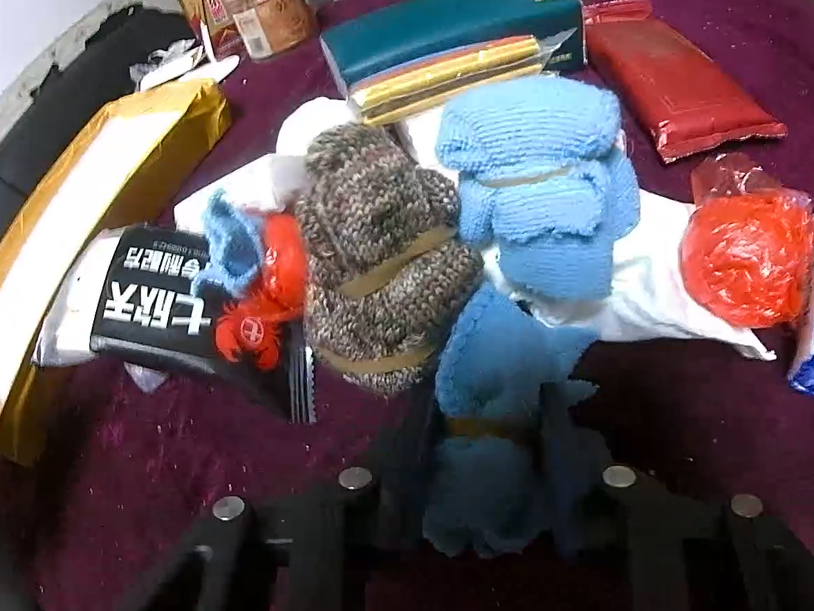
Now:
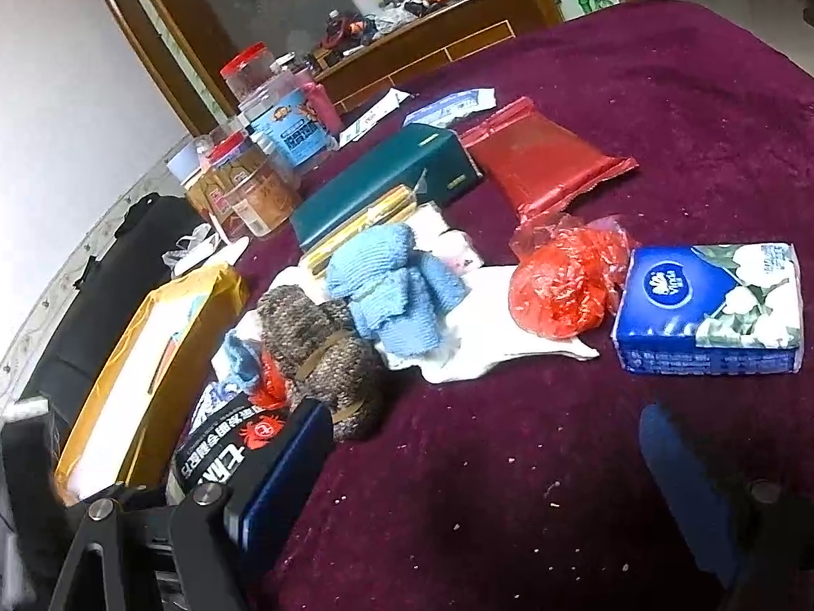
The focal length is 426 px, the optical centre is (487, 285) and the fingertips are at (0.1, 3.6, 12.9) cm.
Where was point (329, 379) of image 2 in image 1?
[410, 309]
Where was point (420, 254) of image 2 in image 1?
[614, 148]
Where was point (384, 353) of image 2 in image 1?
[494, 279]
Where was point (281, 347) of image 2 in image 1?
[337, 236]
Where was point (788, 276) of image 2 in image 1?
out of view
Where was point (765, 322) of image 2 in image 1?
out of view
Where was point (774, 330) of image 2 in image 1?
out of view
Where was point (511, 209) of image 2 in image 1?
[637, 119]
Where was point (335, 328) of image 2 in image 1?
[434, 221]
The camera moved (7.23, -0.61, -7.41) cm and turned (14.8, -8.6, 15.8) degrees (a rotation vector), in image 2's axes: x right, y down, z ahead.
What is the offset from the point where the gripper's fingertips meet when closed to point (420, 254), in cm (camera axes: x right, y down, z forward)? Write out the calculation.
Same point in image 1: (614, 148)
Lens distortion: small
Corrected for the turn = (614, 148) rotated by (-14.8, 8.6, -15.8) degrees = (649, 220)
Shift in x = 649 - 420 = 229 px
Pixels from centre = 649 - 487 = 162 px
Depth = (focal length * move right - pixels from centre * move ahead) / shift = (426 * 7.23 - 162 * (-7.41)) / 229 = (3079.98 - (-1200.42)) / 229 = 4280.4 / 229 = 18.7 cm
Right of the camera = (x - centre x) * depth / focal length = (420 - 487) * 18.7 / 426 = -2.9 cm
Down from the camera = (y - centre y) * depth / focal length = (254 - 285) * 18.7 / 426 = -1.4 cm
From the fingertips = (right, down, depth) - fingertips = (-2.9, -1.4, 18.7) - (0.1, 3.6, 12.9) = (-3.0, -5.0, 5.8) cm
Between the fingers? no
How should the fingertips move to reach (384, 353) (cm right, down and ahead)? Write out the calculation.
Same point in image 1: (494, 279)
Lens distortion: small
Corrected for the turn = (494, 279) rotated by (-14.8, 8.6, -15.8) degrees = (573, 380)
Shift in x = 573 - 384 = 189 px
Pixels from centre = 573 - 487 = 86 px
Depth = (focal length * move right - pixels from centre * move ahead) / shift = (426 * 7.23 - 86 * (-7.41)) / 189 = (3079.98 - (-637.26)) / 189 = 3717.24 / 189 = 19.7 cm
Right of the camera = (x - centre x) * depth / focal length = (384 - 487) * 19.7 / 426 = -4.8 cm
Down from the camera = (y - centre y) * depth / focal length = (353 - 285) * 19.7 / 426 = 3.1 cm
From the fingertips = (right, down, depth) - fingertips = (-4.8, 3.1, 19.7) - (0.1, 3.6, 12.9) = (-4.9, -0.5, 6.8) cm
Between the fingers? no
